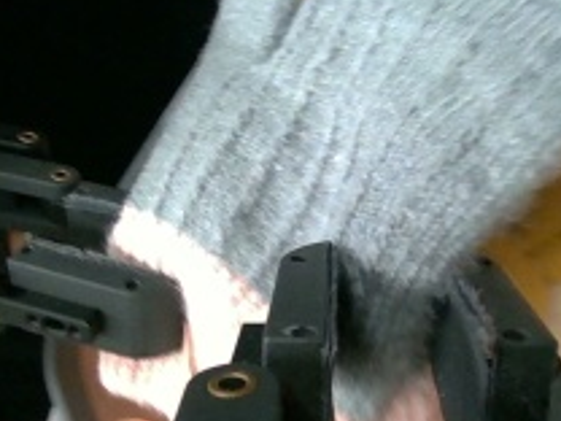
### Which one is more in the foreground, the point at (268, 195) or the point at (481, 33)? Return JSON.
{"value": "point at (481, 33)"}

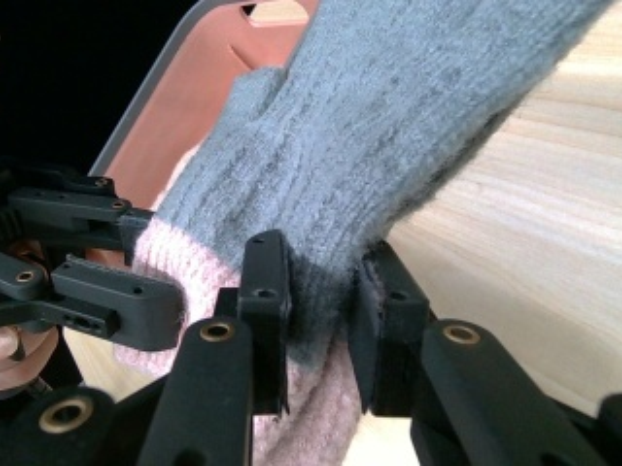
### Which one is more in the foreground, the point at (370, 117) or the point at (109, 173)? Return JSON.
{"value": "point at (370, 117)"}

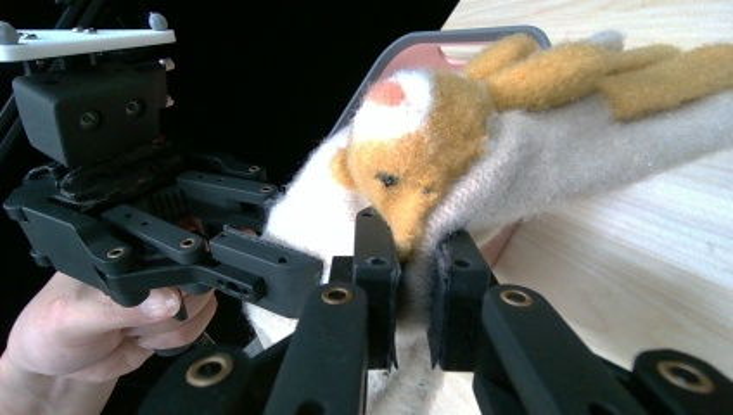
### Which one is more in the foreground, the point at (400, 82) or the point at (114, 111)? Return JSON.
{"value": "point at (400, 82)"}

